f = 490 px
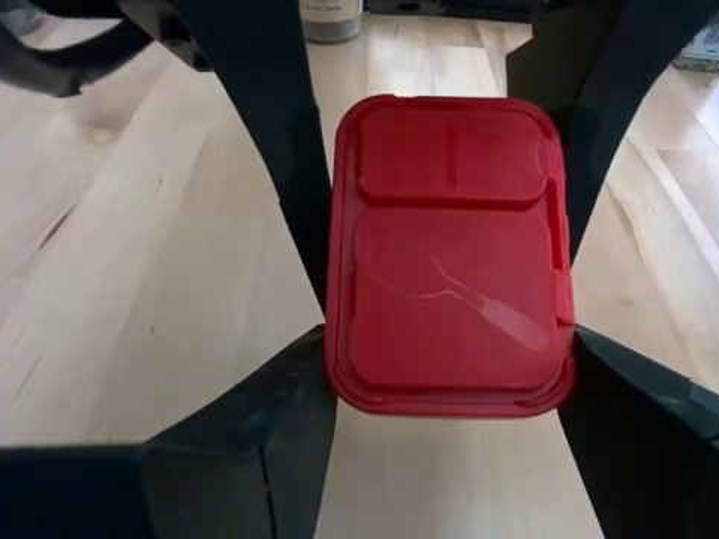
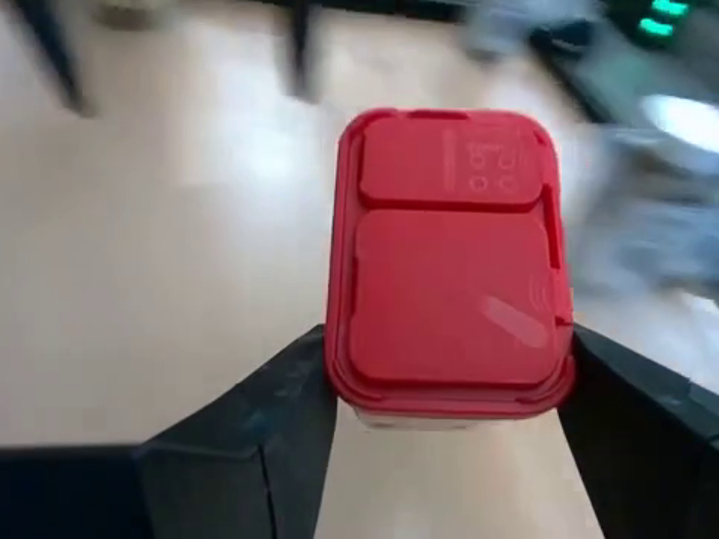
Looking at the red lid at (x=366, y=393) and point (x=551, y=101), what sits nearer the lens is the red lid at (x=366, y=393).
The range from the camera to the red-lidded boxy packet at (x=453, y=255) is 3in.
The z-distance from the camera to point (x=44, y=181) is 11in.
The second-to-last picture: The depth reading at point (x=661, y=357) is 8in.
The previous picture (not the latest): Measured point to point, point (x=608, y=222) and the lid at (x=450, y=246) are 8in apart.
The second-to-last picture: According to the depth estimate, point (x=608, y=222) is 10in from the camera.
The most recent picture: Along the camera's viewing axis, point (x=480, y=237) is 4in out.
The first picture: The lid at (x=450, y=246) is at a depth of 3in.
